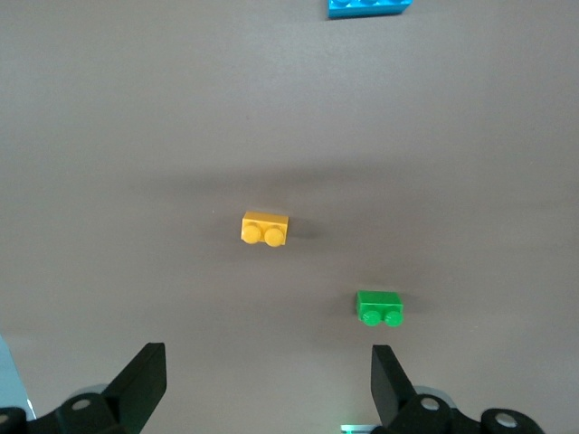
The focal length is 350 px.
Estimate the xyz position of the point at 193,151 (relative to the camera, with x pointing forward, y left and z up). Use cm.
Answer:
(49.0, 13.9, 9.7)

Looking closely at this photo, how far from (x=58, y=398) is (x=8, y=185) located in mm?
396

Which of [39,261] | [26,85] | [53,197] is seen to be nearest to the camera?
[26,85]

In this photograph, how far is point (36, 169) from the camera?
0.500 meters

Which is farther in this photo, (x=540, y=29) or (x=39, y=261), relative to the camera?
(x=39, y=261)

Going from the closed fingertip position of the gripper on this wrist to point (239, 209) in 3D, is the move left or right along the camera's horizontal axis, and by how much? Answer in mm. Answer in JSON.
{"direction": "left", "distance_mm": 68}

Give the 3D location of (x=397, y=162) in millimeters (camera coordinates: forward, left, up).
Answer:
(491, -148, 82)

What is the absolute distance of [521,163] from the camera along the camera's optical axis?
48.9 centimetres

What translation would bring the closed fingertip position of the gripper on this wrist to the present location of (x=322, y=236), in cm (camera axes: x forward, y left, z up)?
(36.3, -5.6, 3.9)

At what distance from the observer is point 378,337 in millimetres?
583

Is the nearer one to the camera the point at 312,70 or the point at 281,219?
the point at 312,70

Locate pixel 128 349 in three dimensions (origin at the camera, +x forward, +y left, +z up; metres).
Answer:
(0.597, 0.282, -0.221)

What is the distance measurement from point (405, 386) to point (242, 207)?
0.422 m

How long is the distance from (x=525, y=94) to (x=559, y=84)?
0.143ft

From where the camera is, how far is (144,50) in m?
0.449

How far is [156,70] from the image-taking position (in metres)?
0.457

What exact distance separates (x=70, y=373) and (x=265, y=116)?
22.24 inches

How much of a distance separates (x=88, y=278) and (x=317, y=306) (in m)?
0.370

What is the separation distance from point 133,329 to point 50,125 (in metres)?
0.339

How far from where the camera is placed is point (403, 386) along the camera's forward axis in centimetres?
11.6

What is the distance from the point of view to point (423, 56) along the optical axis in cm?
44.8

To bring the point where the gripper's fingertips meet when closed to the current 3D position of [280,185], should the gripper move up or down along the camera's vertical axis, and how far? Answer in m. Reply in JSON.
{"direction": "up", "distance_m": 0.112}

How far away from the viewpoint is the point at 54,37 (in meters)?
0.446

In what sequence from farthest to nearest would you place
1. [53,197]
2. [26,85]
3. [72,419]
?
[53,197] → [26,85] → [72,419]

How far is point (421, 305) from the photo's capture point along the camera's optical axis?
0.563 metres

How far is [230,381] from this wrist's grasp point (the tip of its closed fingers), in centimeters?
51.3

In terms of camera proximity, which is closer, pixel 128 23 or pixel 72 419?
pixel 72 419
